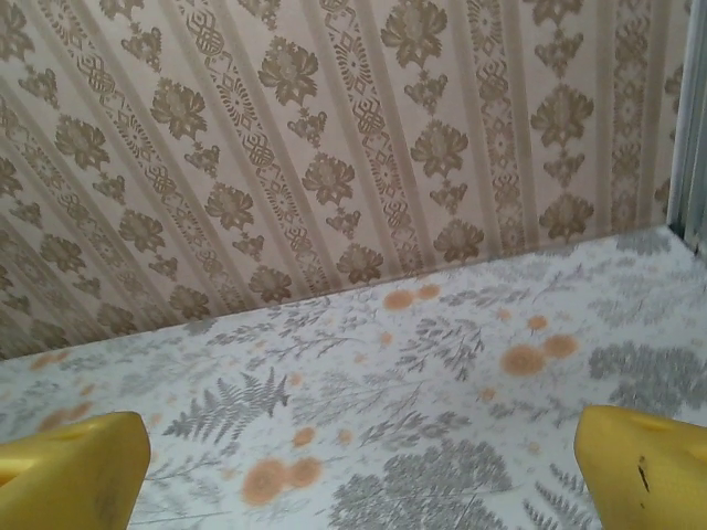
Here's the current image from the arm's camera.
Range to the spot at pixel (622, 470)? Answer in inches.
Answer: 3 inches
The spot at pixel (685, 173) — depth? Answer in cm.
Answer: 50 centimeters
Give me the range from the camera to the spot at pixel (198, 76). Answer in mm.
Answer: 480 millimeters
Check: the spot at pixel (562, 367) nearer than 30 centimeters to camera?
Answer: no
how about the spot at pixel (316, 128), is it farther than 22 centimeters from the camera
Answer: yes
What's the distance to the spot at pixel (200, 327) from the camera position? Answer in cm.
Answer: 65 centimeters
